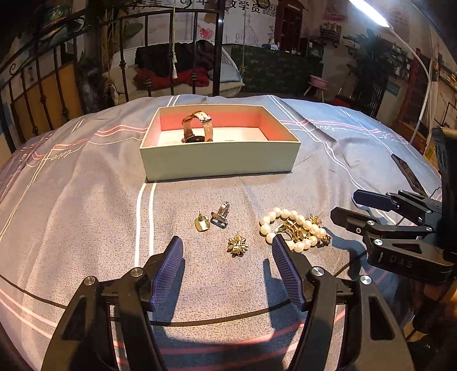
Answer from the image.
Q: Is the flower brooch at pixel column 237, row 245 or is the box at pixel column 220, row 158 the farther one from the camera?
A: box
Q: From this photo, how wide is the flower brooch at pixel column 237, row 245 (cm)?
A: 1.8
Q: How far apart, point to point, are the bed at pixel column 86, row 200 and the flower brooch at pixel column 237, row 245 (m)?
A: 0.187
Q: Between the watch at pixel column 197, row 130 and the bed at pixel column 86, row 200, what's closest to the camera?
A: bed
